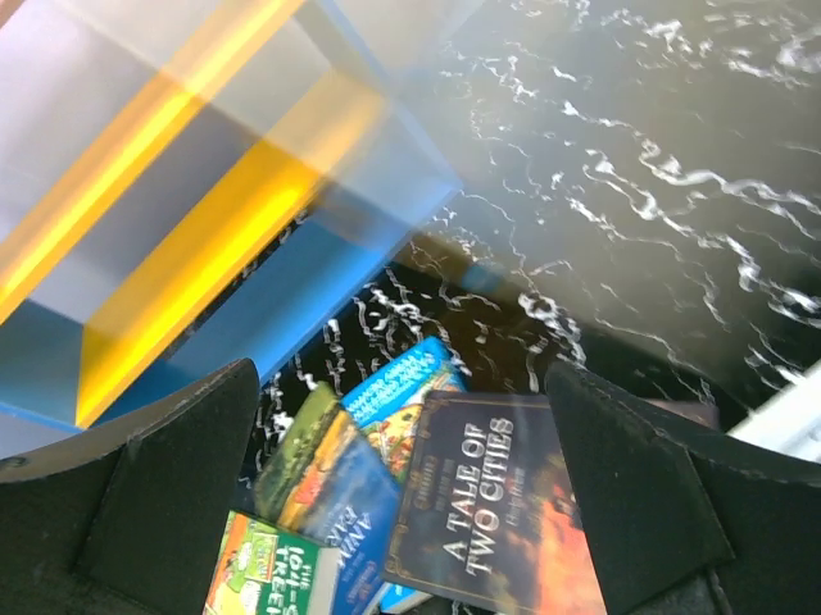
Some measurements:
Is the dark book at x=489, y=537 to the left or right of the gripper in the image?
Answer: right
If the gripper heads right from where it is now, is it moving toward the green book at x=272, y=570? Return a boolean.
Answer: false
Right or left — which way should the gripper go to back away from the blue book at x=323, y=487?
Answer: right
